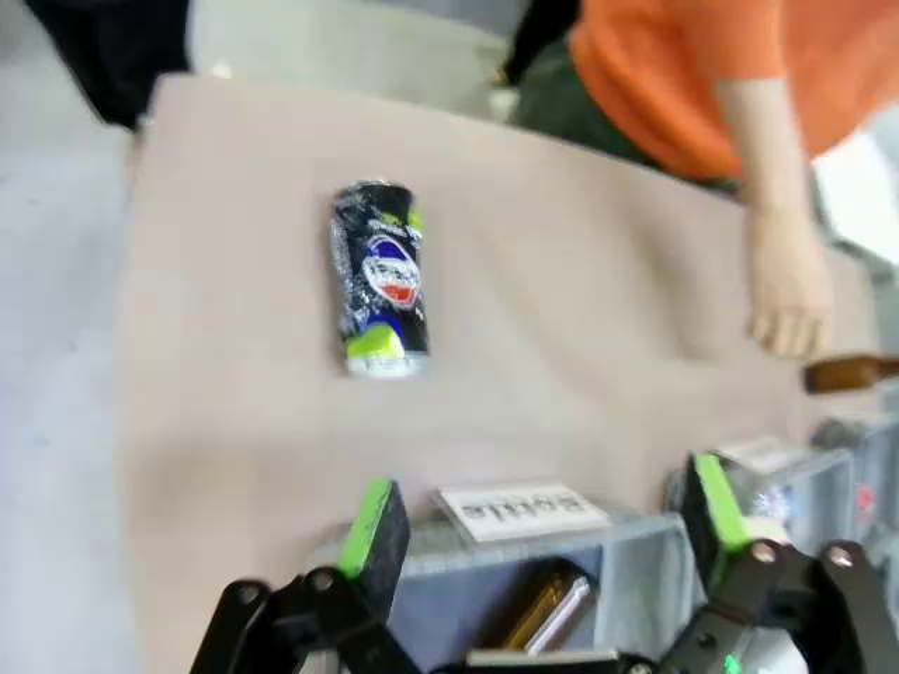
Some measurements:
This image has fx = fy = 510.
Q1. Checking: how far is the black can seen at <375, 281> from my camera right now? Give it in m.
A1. It's roughly 0.327 meters from the lens.

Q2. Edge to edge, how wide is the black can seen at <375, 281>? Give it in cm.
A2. About 6.1 centimeters across.

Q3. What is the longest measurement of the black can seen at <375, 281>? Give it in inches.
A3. Roughly 5.3 inches at its longest.

